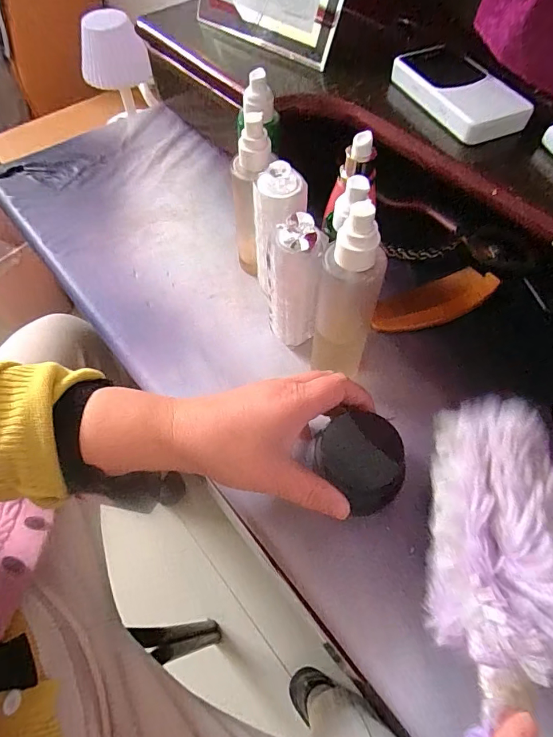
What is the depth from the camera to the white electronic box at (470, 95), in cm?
42.3
